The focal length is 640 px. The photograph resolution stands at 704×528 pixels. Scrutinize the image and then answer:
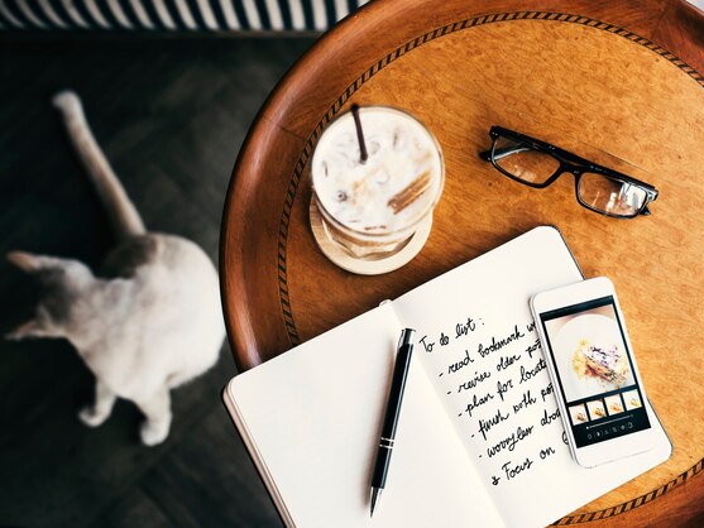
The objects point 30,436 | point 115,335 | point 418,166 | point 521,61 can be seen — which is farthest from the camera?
point 30,436

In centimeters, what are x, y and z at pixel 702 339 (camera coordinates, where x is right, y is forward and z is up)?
(39, 72, -8)

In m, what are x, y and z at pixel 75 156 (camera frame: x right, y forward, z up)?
(-0.58, 1.34, 0.22)

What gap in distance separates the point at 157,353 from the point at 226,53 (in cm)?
66

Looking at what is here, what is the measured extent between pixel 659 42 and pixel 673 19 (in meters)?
0.03

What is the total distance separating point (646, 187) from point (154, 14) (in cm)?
91

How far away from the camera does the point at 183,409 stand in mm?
1248

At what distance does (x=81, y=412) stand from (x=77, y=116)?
0.60m

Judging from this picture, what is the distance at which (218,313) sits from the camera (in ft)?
3.65

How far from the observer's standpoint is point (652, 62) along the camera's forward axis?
2.47 feet

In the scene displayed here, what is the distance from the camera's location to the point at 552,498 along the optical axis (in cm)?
69

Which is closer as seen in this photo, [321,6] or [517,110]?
[517,110]

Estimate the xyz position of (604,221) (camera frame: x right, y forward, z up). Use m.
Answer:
(0.29, 0.73, 0.05)

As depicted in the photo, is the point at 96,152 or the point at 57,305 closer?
the point at 57,305

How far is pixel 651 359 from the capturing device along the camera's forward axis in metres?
0.71

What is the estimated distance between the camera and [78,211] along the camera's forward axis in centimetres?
132

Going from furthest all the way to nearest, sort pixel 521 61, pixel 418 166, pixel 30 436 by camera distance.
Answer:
pixel 30 436, pixel 521 61, pixel 418 166

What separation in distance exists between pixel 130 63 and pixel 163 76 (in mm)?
77

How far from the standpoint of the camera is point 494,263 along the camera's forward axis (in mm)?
715

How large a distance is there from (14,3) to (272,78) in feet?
1.60

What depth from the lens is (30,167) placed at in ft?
4.38

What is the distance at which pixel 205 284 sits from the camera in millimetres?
1113

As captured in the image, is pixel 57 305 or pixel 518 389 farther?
pixel 57 305
